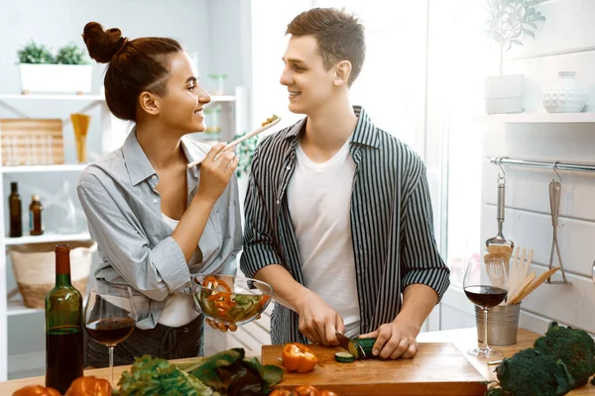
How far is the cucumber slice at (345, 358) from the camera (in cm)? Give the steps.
Edges: (334, 357), (354, 357)
True size: about 4.6 cm
Apparent size = 354 - 334 = 20 px
Focal length: about 740 px
Distance from the camera = focal length * true size / apparent size = 740 * 4.6 / 20 = 170.2 cm
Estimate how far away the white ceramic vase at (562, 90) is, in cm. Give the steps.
Edges: (542, 99), (586, 99)
True size: about 12.0 cm
Apparent size = 586 - 542 = 44 px
Distance from the camera = focal length * true size / apparent size = 740 * 12.0 / 44 = 201.8 cm
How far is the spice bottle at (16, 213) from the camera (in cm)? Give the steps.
Edges: (14, 181), (16, 237)
True size: about 31.3 cm
Apparent size = sqrt((16 - 14)^2 + (237 - 181)^2) = 56 px
Distance from the camera = focal length * true size / apparent size = 740 * 31.3 / 56 = 413.6 cm
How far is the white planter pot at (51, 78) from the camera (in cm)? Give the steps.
Edges: (20, 78), (92, 78)
True size: about 38.5 cm
Apparent size = 92 - 20 = 72 px
Distance from the camera = focal length * true size / apparent size = 740 * 38.5 / 72 = 395.7 cm
